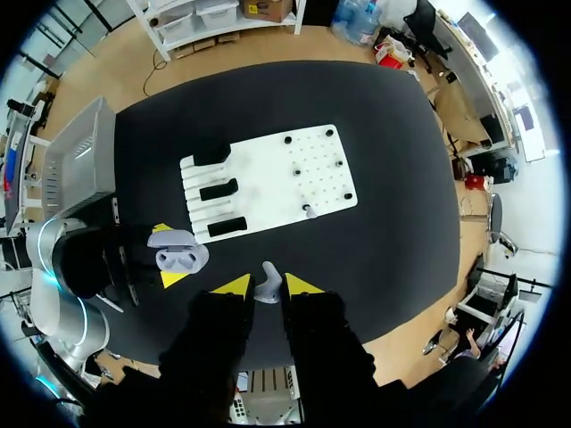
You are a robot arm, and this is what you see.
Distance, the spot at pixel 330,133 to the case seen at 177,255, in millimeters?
304 mm

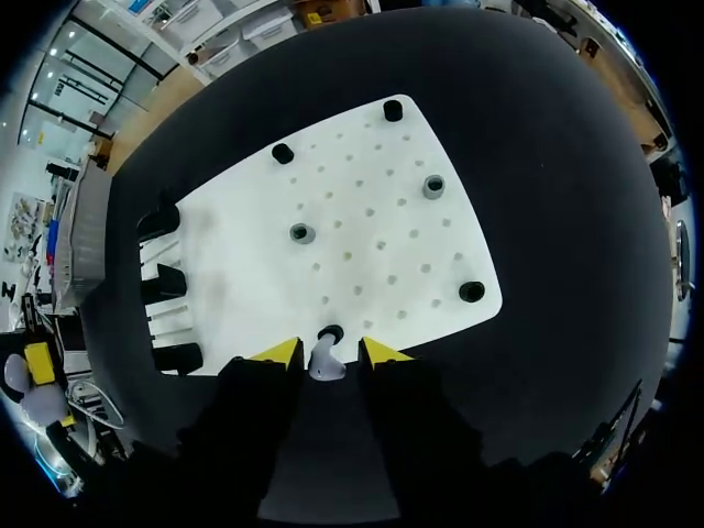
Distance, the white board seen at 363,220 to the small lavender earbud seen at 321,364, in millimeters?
81 mm

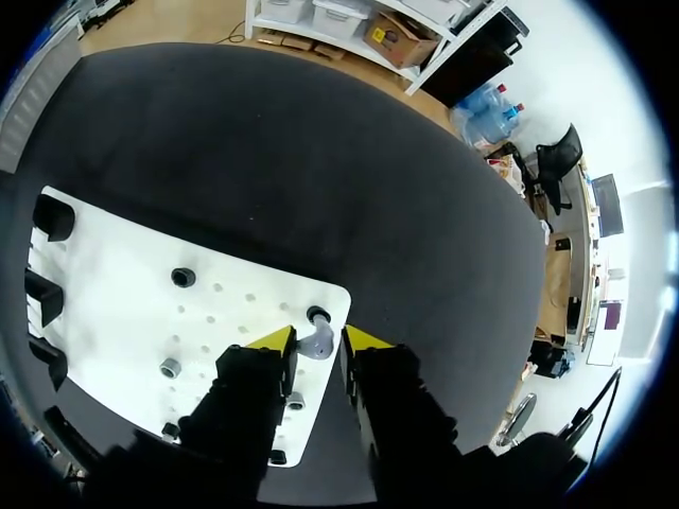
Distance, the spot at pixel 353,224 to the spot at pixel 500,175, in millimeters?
223 mm

